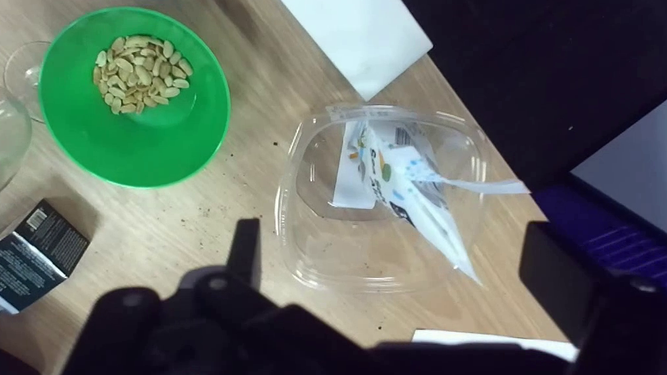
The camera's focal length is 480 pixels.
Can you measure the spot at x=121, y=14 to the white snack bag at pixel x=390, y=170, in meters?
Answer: ~0.249 m
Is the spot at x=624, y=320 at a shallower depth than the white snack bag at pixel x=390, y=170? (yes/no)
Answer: yes
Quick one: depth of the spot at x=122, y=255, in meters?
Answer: ~0.528 m
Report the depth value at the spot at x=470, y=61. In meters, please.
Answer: ~1.237 m
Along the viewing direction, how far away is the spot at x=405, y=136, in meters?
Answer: ~0.390 m
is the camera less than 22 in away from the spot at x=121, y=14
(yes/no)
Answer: yes
